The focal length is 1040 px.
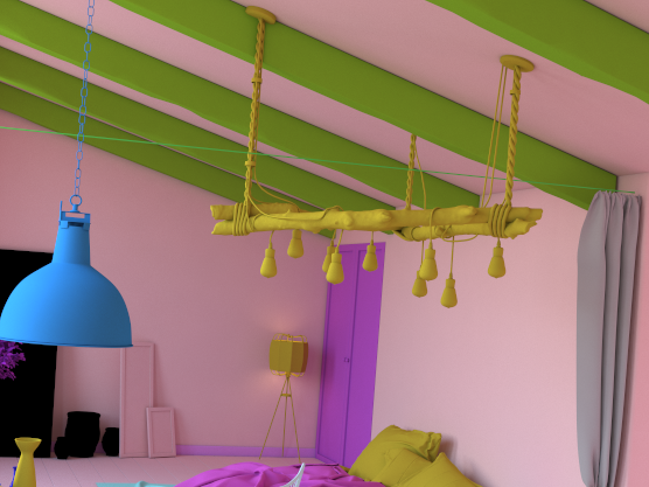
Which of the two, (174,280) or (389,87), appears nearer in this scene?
(389,87)

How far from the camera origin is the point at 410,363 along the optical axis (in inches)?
399

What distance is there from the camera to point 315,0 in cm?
586

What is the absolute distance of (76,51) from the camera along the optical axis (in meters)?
7.95

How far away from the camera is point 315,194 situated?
10.5 metres

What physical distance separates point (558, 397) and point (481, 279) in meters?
1.57

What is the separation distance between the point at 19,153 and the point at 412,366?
490cm

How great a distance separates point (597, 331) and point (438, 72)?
2.01 meters

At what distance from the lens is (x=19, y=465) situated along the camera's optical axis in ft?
15.1

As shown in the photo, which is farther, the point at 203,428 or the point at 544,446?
the point at 203,428

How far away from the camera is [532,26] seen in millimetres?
4675

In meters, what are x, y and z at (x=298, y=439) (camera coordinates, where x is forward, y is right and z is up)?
(12.36, -0.32, -2.36)

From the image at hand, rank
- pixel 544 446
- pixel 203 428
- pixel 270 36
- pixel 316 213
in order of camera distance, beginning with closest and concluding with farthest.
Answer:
pixel 316 213
pixel 270 36
pixel 544 446
pixel 203 428

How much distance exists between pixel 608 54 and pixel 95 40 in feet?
14.7

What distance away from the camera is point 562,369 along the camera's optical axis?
7.64 metres

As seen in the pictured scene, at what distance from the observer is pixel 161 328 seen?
1183 cm

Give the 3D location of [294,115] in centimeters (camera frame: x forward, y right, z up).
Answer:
(847, -24, 104)

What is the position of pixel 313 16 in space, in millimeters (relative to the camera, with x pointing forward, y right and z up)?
(6124, -66, 1324)

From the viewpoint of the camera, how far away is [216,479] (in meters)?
8.53

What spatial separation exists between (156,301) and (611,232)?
20.6ft

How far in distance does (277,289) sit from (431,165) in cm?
414

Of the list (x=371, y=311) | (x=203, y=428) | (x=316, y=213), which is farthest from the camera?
(x=203, y=428)

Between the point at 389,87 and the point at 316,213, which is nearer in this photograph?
the point at 316,213
